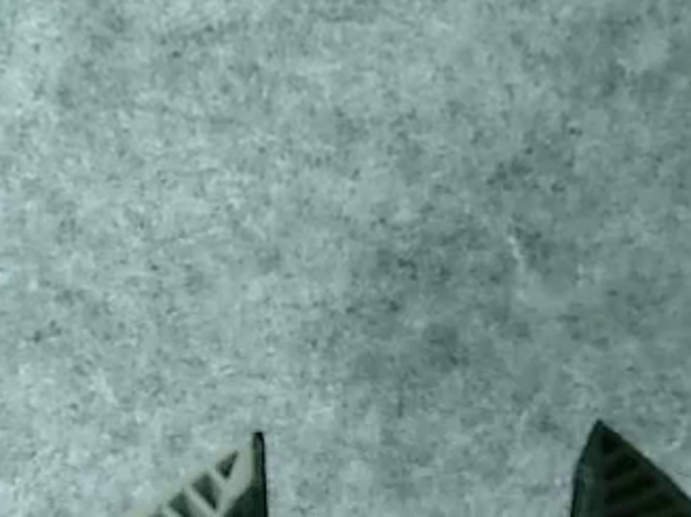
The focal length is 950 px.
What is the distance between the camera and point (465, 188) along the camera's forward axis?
142mm

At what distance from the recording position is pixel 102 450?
148mm

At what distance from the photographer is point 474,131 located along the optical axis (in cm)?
14.2

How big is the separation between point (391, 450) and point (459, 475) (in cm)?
1.1

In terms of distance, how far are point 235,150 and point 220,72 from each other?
11 millimetres

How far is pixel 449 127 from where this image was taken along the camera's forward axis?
0.465ft

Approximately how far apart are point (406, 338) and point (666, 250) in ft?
0.13

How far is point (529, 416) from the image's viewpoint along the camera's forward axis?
0.473ft

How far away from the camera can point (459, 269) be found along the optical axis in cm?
14.3

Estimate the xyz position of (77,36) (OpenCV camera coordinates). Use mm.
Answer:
(-39, -32, 144)

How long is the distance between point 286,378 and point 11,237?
0.05 metres

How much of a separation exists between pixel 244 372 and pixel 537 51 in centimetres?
6.5

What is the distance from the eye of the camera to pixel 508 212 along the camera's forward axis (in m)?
0.14

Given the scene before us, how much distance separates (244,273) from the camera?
0.14 m

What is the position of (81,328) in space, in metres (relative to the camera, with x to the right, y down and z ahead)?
(-0.040, 0.011, 0.147)

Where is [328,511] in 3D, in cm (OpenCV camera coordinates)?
(-0.3, 4.0, 14.7)

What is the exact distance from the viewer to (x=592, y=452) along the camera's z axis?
0.12 metres

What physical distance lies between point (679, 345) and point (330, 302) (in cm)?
5.3
